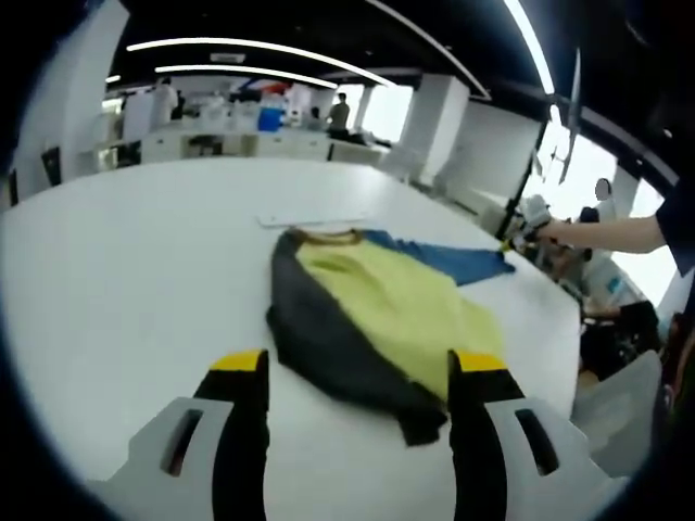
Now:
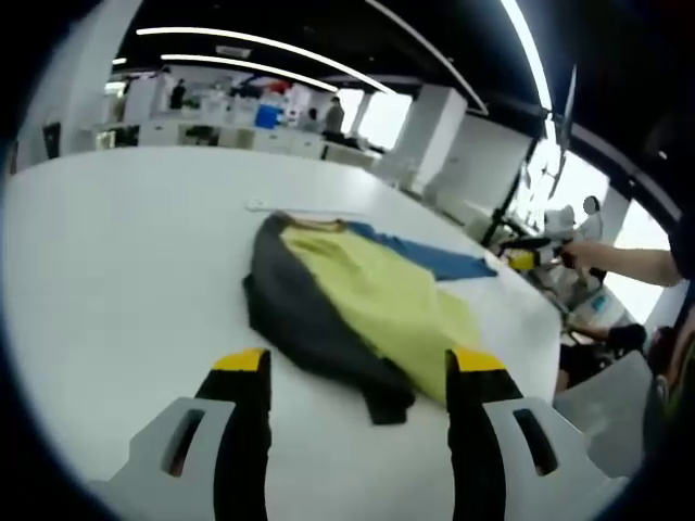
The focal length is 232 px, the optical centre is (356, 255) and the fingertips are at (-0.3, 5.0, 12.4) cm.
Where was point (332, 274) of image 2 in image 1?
[353, 293]
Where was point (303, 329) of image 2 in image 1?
[329, 356]
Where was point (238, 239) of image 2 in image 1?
[253, 260]
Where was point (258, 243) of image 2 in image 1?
[275, 267]
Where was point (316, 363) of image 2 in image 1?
[344, 389]
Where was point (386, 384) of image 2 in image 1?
[416, 408]
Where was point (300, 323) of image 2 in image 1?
[327, 354]
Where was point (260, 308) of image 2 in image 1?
[286, 342]
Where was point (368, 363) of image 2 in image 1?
[398, 387]
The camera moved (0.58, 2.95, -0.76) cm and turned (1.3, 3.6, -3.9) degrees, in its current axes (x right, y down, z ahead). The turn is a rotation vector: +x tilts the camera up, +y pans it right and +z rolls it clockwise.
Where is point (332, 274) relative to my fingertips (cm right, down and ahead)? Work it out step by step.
In image 1: (353, 293)
Lens distortion: small
With the camera's turn undone = (353, 293) rotated by (-1.3, -3.6, 3.9) degrees = (336, 298)
Disparity in y = 298 - 274 = 24 px
Pixels from centre = 298 - 255 = 43 px
Depth = (focal length · move down - pixels from centre · move ahead) / disparity = (232 · 2.95 - 43 · (-0.76)) / 24 = (684.4 - (-32.68)) / 24 = 717.08 / 24 = 29.9 cm
Right of the camera = (x - centre x) · depth / focal length = (332 - 356) · 29.9 / 232 = -3.1 cm
Down from the camera = (y - centre y) · depth / focal length = (274 - 255) · 29.9 / 232 = 2.4 cm
From the fingertips = (right, down, depth) - fingertips = (-3.1, 2.4, 29.9) - (-0.3, 5.0, 12.4) = (-2.8, -2.6, 17.5) cm
Between the fingers? no
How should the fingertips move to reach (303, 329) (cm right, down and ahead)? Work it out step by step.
In image 1: (329, 356)
Lens distortion: too large to triangulate
Depth ≈ 19.3 cm
Right of the camera ≈ -4.6 cm
Down from the camera ≈ 6.5 cm
From the fingertips = (right, down, depth) - fingertips = (-4.6, 6.5, 19.3) - (-0.3, 5.0, 12.4) = (-4.3, 1.5, 6.9) cm
Between the fingers? no
